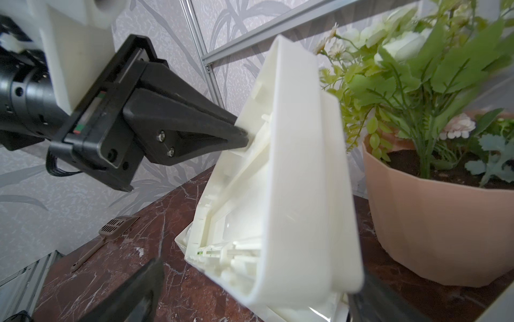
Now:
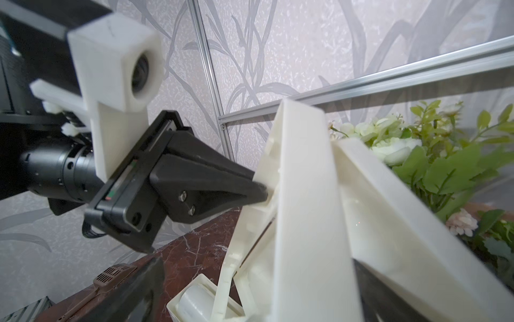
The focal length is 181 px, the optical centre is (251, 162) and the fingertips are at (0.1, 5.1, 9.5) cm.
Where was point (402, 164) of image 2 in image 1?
[416, 56]
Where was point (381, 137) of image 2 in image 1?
[391, 35]
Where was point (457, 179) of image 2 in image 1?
[468, 73]
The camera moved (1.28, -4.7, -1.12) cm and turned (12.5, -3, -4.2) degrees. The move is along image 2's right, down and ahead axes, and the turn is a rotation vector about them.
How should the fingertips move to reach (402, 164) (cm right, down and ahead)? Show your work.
In image 1: (416, 56)
Lens distortion: small, but non-square pixels can throw off triangulation
Depth ~ 19.5 cm
Right of the camera ~ 16.4 cm
Down from the camera ~ 0.3 cm
From the fingertips = (right, down, depth) - fingertips = (16.4, 0.3, 19.5) - (0.1, 5.1, 9.5) = (16.3, -4.8, 10.0) cm
Between the fingers? no
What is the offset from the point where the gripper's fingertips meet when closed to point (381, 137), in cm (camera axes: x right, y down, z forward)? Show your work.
In image 1: (391, 35)
Lens distortion: small, but non-square pixels can throw off triangulation
Depth ~ 23.4 cm
Right of the camera ~ 16.9 cm
Down from the camera ~ -3.0 cm
From the fingertips = (right, down, depth) - fingertips = (16.9, -3.0, 23.4) - (0.1, 5.1, 9.5) = (16.8, -8.1, 13.9) cm
Between the fingers? no
